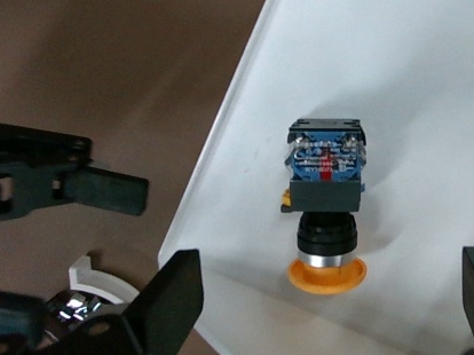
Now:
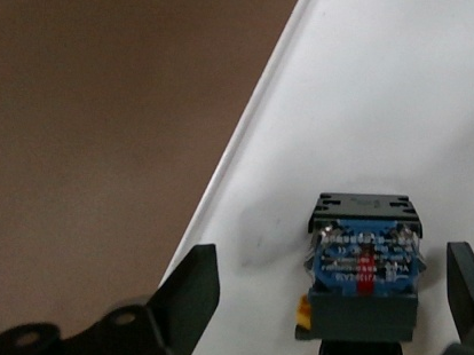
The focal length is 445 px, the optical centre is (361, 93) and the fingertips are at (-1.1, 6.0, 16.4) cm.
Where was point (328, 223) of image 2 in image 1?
[299, 134]
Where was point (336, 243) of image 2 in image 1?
[304, 147]
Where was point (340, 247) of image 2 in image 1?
[307, 150]
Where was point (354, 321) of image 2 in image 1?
[319, 199]
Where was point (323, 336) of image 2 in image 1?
[300, 209]
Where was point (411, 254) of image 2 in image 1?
[356, 154]
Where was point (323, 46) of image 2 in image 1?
[295, 11]
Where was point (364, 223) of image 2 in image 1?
[323, 134]
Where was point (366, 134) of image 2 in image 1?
[329, 74]
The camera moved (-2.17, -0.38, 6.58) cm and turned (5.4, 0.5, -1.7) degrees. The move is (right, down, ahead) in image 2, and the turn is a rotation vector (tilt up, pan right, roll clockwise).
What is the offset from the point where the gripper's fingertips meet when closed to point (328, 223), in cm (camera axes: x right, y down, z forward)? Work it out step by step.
In image 1: (299, 134)
Lens distortion: small
Corrected for the turn = (299, 134) rotated by (-5.4, -0.5, 1.7) degrees = (292, 175)
Parallax in y = 175 - 223 = -48 px
Pixels from centre = 175 - 93 = 82 px
Depth = (focal length × move down - pixels from centre × move ahead) / parallax = (445 × (-0.38) - 82 × 6.58) / (-48) = (-169.1 - 539.56) / (-48) = -708.66 / (-48) = 14.8 cm
Right of the camera = (x - centre x) × depth / focal length = (328 - 361) × 14.8 / 445 = -1.1 cm
Down from the camera = (y - centre y) × depth / focal length = (223 - 93) × 14.8 / 445 = 4.3 cm
Offset = (right, down, depth) - fingertips = (-1.1, 4.3, 14.8) - (-1.1, 6.0, 16.4) = (0.0, -1.7, -1.6) cm
Between the fingers? no
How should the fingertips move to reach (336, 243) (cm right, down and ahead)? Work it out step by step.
In image 1: (304, 147)
Lens distortion: small
Corrected for the turn = (304, 147) rotated by (-5.4, -0.5, 1.7) degrees = (297, 188)
Parallax in y = 188 - 243 = -55 px
Pixels from centre = 188 - 93 = 95 px
Depth = (focal length × move down - pixels from centre × move ahead) / parallax = (445 × (-0.38) - 95 × 6.58) / (-55) = (-169.1 - 625.1) / (-55) = -794.2 / (-55) = 14.4 cm
Right of the camera = (x - centre x) × depth / focal length = (336 - 361) × 14.4 / 445 = -0.8 cm
Down from the camera = (y - centre y) × depth / focal length = (243 - 93) × 14.4 / 445 = 4.9 cm
Offset = (right, down, depth) - fingertips = (-0.8, 4.9, 14.4) - (-1.1, 6.0, 16.4) = (0.3, -1.1, -2.0) cm
Between the fingers? maybe
